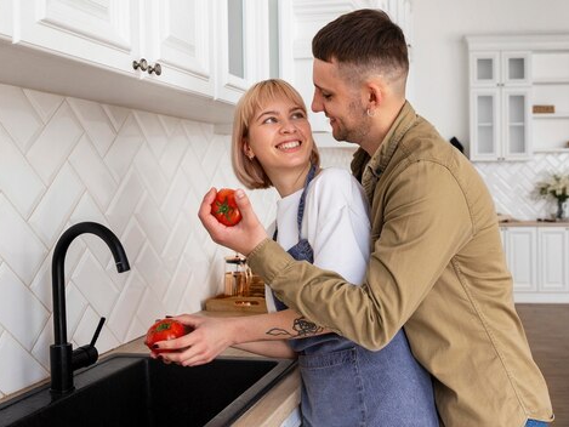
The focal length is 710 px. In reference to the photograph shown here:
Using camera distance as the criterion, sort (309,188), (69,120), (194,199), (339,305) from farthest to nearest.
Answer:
(194,199)
(69,120)
(309,188)
(339,305)

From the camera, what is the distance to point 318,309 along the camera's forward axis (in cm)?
128

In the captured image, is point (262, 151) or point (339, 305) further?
point (262, 151)

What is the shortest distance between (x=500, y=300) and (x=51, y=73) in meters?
1.02

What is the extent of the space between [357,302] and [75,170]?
938mm

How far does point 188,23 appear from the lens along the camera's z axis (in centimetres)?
168

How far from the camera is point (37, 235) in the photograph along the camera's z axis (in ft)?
5.61

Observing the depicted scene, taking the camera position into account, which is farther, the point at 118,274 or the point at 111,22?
the point at 118,274

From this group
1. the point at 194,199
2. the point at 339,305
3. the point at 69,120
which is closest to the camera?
the point at 339,305

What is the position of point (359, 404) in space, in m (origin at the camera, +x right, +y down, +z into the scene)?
(0.16, 0.39, 1.46)

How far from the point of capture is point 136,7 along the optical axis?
143 centimetres

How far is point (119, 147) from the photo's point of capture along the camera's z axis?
207 centimetres

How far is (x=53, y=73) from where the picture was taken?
142cm

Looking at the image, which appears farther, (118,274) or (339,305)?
(118,274)

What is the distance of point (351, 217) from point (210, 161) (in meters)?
1.33

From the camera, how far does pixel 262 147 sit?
5.43 feet

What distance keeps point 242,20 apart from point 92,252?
0.80 metres

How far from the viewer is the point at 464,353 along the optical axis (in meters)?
1.45

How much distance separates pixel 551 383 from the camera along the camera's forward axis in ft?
15.7

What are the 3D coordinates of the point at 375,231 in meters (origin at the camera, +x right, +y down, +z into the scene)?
(0.18, 0.04, 1.44)

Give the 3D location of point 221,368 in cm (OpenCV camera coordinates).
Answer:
(-17, 41, 188)

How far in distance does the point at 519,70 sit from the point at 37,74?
737 cm

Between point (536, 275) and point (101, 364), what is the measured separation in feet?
22.2
